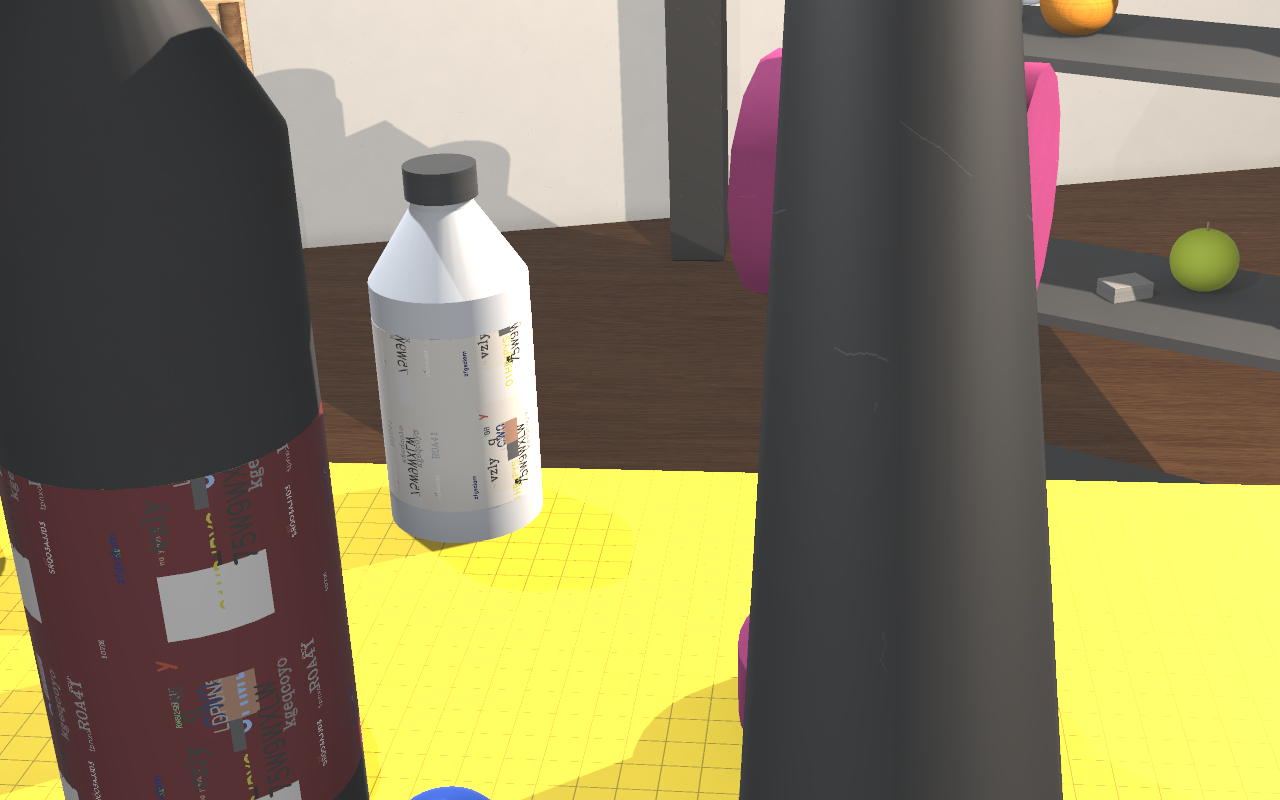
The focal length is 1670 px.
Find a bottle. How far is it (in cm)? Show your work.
Position in the image: (455, 363)
Edge pixels: (439, 154), (466, 542)
Size in pixels = sqrt((466 - 439)**2 + (542 - 154)**2) = 389 px
Actual size ~ 16.2 cm
Distance from the camera = focal length * actual size / size in pixels = 1670 * 16.2 / 389 = 69.5 cm
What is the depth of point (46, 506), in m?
0.42
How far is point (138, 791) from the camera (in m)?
0.46
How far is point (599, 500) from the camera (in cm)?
73.8
